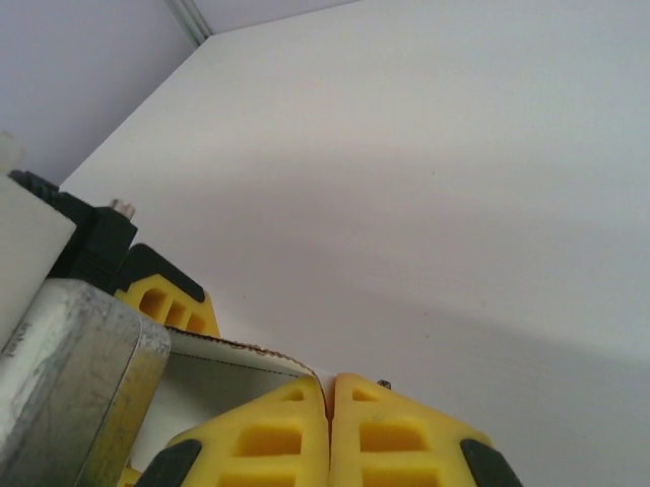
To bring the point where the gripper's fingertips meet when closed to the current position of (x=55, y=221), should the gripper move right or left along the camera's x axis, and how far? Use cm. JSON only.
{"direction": "left", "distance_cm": 4.7}

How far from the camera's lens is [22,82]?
1.948ft

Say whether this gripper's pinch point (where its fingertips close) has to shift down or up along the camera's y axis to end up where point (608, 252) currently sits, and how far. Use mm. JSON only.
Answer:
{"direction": "up", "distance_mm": 31}

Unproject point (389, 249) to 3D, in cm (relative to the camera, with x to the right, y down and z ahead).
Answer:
(4.2, 0.4, 26.5)

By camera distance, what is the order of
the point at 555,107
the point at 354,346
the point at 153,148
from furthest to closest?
1. the point at 153,148
2. the point at 555,107
3. the point at 354,346

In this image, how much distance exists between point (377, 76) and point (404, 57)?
0.117 ft

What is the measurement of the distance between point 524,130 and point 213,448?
0.292 m

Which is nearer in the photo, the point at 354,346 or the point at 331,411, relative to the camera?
the point at 331,411

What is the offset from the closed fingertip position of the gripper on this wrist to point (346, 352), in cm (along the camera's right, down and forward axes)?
(1.1, 2.9, 13.9)

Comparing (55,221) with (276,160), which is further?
(276,160)

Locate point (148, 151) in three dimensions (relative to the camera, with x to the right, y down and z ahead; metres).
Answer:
(-0.241, -0.124, 0.534)

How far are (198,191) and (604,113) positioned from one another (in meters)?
0.355

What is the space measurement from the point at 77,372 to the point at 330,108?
1.246ft

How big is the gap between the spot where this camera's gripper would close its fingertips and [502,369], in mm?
132

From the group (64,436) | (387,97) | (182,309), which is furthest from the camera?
(387,97)

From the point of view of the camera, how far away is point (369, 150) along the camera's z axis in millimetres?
338

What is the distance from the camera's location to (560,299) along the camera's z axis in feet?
0.657

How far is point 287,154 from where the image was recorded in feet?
1.262

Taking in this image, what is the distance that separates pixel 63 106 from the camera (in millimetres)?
639

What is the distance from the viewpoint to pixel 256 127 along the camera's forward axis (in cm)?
44.7

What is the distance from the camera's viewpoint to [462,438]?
0.212ft

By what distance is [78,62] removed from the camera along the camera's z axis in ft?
2.130

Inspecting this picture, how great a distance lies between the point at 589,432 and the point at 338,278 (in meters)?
0.156

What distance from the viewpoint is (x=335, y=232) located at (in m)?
0.295

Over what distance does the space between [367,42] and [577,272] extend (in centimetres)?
37.3

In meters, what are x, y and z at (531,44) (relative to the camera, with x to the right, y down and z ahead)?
(0.176, -0.171, 0.337)

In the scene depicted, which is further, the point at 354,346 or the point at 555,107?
the point at 555,107
